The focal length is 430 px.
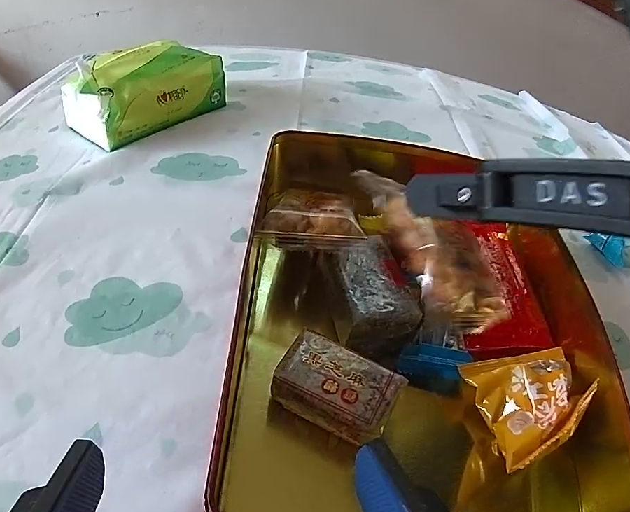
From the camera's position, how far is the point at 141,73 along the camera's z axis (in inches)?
13.25

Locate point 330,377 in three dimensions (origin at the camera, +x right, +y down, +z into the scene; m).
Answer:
(0.007, 0.048, 0.169)

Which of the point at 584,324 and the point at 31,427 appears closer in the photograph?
the point at 31,427

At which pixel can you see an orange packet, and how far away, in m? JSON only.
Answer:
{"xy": [530, 403], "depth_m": 0.168}

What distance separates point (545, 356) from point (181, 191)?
0.25 meters

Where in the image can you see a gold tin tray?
(232,406)

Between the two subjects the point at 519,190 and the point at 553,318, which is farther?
the point at 553,318

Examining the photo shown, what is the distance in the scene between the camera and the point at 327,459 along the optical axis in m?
0.17

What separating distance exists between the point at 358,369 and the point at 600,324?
0.13 m

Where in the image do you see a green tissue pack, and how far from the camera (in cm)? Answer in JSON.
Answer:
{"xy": [145, 94], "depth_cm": 33.5}

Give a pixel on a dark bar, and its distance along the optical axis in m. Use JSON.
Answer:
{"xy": [379, 301], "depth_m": 0.200}

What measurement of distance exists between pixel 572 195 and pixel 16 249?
0.985 feet

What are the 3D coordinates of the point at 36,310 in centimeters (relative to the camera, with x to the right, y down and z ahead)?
(-15.6, 2.6, 20.5)

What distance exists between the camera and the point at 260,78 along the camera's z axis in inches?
19.12

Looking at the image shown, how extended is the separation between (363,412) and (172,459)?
8.2cm

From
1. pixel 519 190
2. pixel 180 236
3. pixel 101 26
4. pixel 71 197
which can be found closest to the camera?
pixel 519 190

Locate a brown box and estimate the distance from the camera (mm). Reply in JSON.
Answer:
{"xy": [334, 385], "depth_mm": 166}

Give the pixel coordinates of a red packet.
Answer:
[505, 294]

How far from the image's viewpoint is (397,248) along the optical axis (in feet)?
0.79

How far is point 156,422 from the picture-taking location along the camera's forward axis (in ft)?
0.56

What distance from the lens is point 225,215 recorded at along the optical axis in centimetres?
28.0

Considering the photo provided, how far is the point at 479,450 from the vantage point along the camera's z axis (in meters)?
0.18

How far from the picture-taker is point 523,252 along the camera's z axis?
27.2cm
